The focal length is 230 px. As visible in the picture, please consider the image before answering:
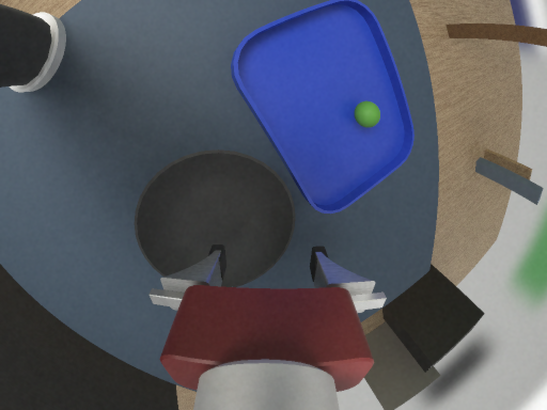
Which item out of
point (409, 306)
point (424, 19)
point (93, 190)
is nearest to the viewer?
point (93, 190)

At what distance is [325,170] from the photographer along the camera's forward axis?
0.942 ft

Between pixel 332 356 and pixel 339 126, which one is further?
pixel 339 126

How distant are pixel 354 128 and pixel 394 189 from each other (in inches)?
5.72

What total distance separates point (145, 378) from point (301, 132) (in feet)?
2.516

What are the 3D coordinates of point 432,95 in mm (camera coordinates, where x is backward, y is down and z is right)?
(-289, -183, 265)

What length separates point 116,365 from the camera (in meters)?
0.414

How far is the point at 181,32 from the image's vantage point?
6.67 inches

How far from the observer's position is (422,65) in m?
0.260

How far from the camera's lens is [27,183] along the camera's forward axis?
0.167 m

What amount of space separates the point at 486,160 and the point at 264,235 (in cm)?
284.4

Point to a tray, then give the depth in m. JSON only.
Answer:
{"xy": [323, 96], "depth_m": 0.242}

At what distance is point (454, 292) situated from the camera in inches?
75.71

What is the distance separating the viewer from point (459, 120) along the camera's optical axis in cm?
147.6

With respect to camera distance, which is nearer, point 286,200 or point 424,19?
point 286,200

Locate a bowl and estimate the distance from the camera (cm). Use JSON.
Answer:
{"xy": [215, 214], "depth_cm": 26.7}

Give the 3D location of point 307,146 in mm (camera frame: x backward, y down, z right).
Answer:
(-265, -69, 40)

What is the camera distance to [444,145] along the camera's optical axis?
1.536 meters

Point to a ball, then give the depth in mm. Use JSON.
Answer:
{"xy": [366, 114], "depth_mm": 236}

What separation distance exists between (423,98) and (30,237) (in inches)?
24.91
